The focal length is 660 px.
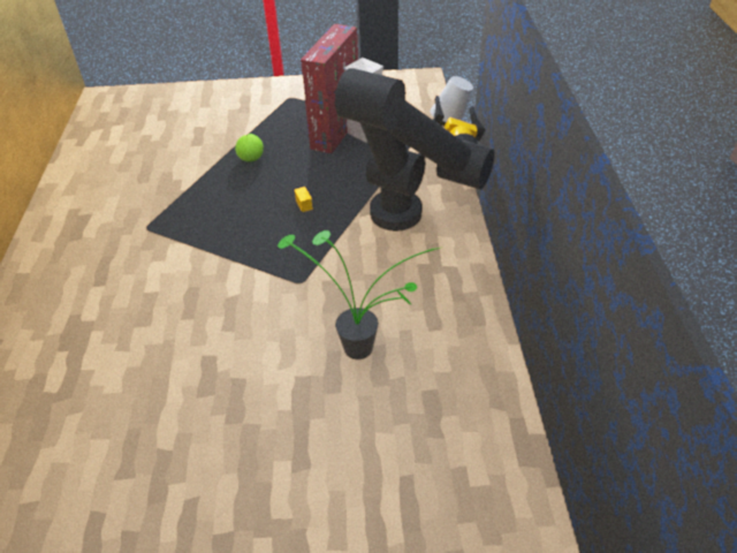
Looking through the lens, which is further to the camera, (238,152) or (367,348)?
(238,152)

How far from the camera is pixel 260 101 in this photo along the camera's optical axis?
1.983 m

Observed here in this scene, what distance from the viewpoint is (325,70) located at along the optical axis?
5.277ft

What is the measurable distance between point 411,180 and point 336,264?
0.250m

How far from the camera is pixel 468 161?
4.789 ft

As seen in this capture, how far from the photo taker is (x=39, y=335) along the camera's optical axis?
4.452ft

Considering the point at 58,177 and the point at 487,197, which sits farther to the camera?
the point at 487,197

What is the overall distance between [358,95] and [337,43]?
1.681 ft

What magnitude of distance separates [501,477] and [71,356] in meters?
0.858

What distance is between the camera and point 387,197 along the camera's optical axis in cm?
151.9

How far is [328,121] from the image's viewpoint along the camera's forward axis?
1710 millimetres

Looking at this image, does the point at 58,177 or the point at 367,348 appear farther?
the point at 58,177

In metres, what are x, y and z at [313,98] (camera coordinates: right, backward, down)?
(-0.139, -1.677, -0.452)

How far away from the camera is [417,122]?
51.85 inches

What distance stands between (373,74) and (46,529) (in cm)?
96.3

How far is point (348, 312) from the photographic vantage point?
1.278 meters

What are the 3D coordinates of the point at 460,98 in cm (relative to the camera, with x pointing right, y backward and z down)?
(23.3, -167.9, -45.2)
